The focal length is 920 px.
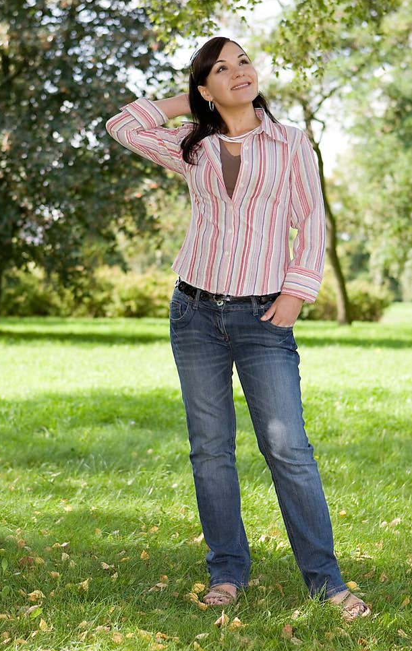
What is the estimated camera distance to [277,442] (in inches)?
137

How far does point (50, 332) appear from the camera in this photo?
64.4 feet

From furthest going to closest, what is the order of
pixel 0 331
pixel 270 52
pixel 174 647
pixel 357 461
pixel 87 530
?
pixel 0 331 → pixel 270 52 → pixel 357 461 → pixel 87 530 → pixel 174 647

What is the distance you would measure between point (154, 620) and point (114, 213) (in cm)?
1374

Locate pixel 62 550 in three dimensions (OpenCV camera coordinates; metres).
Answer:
(-0.68, 1.08, 4.34)

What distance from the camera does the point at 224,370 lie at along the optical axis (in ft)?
11.7

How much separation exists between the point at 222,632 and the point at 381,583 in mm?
1000

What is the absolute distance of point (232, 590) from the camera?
3712 millimetres

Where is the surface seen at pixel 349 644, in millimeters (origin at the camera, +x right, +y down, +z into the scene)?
(509, 1132, 3244)

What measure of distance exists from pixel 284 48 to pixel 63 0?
10.0 metres

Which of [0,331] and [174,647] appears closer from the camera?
[174,647]

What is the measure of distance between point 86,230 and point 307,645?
47.6 feet

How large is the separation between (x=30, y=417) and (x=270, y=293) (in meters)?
4.83

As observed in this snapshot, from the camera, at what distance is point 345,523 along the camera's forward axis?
16.4 feet

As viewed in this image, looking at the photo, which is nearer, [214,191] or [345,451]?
[214,191]

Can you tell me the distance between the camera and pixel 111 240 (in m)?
17.7

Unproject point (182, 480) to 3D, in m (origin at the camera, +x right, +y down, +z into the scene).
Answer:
(-0.15, 0.99, 5.84)

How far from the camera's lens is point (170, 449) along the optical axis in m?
6.68

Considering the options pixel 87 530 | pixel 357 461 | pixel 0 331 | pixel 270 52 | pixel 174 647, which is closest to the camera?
pixel 174 647

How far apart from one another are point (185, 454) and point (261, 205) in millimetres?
3440

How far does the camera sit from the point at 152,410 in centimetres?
837

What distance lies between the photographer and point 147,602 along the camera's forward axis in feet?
12.1

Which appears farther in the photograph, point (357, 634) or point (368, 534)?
point (368, 534)
